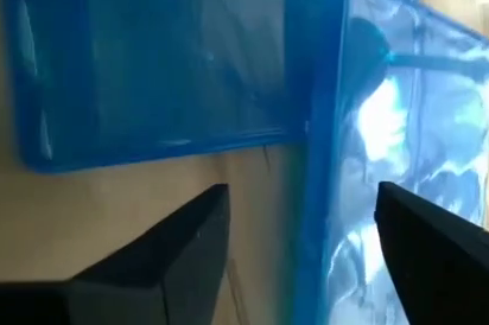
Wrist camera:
<question>Would you say the blue case at <406, 72> is less than 4 centimetres from the gripper's fingertips? Answer yes or no.</question>
<answer>No</answer>
